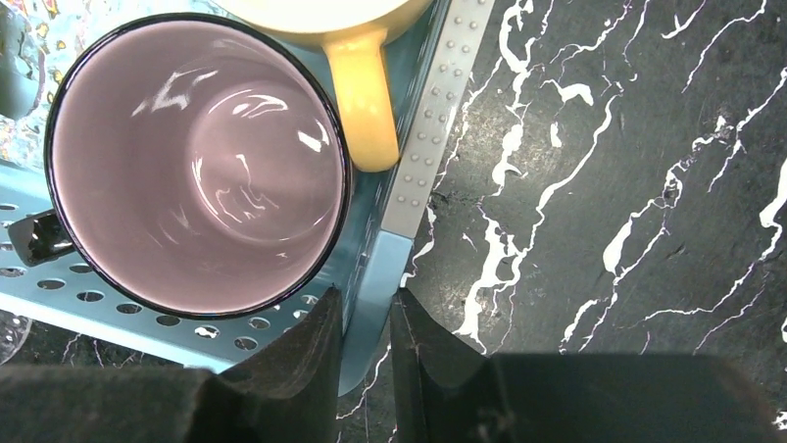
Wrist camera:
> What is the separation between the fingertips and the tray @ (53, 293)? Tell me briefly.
Something like 104 millimetres.
